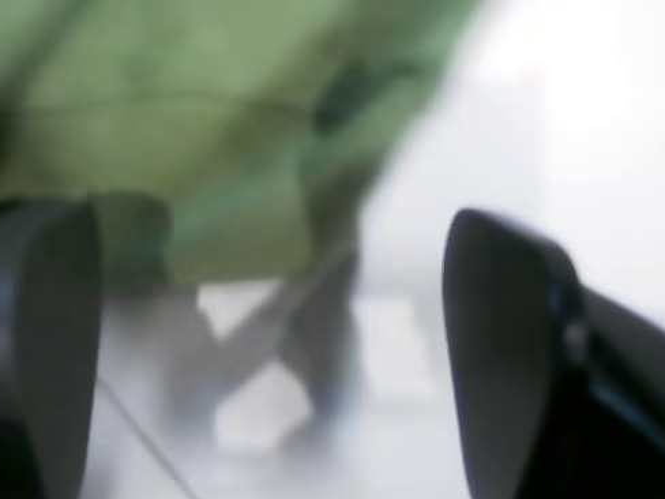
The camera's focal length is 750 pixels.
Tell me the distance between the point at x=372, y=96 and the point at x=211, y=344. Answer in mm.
53 millimeters

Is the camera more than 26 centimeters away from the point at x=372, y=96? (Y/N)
N

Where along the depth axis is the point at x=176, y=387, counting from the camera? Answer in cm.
13.9 centimeters

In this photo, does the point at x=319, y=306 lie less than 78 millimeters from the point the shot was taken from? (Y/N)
N

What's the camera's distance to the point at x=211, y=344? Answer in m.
0.137 meters

